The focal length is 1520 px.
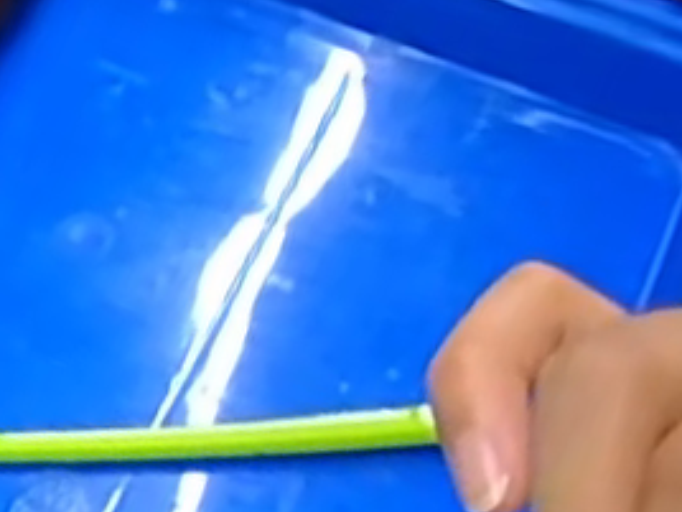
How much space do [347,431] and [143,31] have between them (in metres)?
0.151

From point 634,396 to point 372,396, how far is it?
234mm

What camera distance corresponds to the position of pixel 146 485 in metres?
0.378

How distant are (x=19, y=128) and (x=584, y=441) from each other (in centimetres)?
29.7

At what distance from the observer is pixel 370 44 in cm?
47.1

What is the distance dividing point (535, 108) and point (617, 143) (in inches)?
0.99

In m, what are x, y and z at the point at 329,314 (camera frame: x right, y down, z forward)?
(-0.003, 0.016, 0.415)

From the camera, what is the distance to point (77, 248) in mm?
416

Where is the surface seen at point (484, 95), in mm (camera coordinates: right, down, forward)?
(41, -47, 464)

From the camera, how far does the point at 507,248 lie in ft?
1.438

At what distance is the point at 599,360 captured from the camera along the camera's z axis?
6.71 inches

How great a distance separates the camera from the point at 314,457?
387mm

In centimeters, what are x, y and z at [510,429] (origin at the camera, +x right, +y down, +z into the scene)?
(1.9, 2.0, 18.1)

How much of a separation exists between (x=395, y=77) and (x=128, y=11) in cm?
8.4

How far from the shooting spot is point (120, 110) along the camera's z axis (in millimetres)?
446

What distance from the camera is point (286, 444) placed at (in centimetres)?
38.5

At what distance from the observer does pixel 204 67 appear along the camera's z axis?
0.462 m

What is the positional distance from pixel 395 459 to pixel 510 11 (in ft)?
0.484
